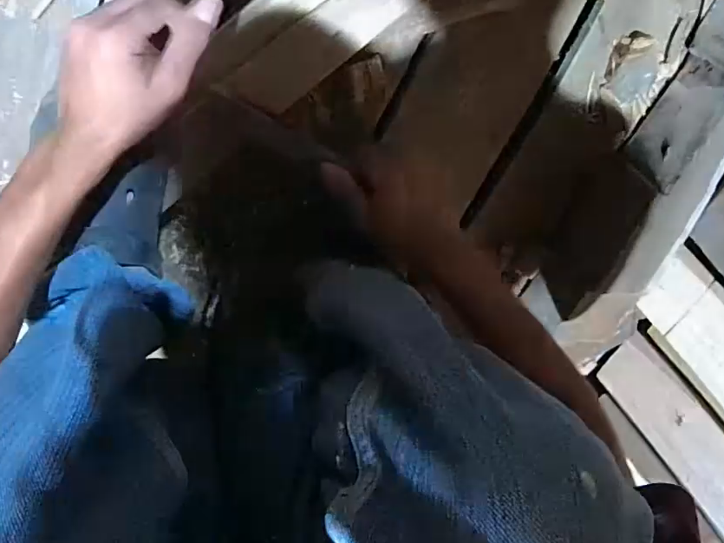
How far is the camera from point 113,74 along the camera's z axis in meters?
0.262

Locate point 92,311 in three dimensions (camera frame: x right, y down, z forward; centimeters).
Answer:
(-13.7, 2.4, 25.0)

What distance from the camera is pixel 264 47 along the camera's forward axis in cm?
38.6

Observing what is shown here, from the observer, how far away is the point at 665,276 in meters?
0.659

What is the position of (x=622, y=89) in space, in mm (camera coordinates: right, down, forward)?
(287, -181, 503)

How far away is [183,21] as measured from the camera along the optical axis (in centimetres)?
26.9

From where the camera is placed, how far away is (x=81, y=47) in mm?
251

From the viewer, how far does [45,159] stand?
10.63 inches

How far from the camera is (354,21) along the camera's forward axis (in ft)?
1.271

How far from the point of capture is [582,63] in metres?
0.501

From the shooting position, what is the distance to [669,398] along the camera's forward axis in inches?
27.12
